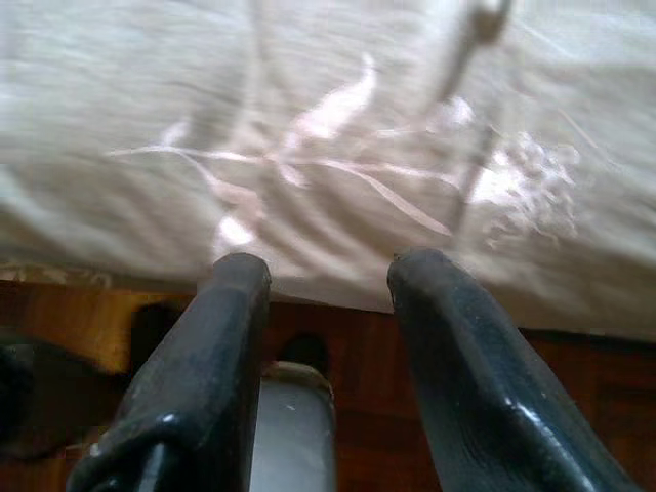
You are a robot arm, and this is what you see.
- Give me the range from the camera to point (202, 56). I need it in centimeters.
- 21.8 cm.
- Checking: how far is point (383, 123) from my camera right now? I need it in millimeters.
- 211 mm.
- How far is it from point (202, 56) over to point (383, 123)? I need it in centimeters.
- 10.3 cm.
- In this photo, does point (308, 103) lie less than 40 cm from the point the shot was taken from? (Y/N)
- Y.
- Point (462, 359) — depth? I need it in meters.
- 0.064 m.
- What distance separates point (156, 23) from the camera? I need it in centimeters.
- 21.8 cm.
